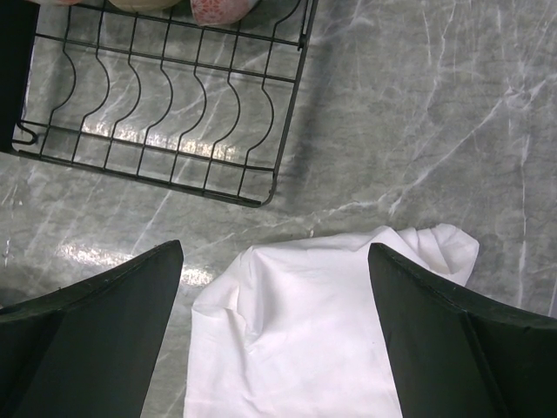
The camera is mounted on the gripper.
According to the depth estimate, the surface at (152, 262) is 11.8 cm from the camera.
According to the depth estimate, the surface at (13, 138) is 35.3 cm from the camera.
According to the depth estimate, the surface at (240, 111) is 36.4 cm from the camera.
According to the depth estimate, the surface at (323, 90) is 35.8 cm from the camera.
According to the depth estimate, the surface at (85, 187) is 37.8 cm from the camera.
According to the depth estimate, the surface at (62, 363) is 7.2 cm from the camera.
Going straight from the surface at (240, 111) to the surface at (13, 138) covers 23.8 cm.
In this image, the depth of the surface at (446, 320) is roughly 7.7 cm.
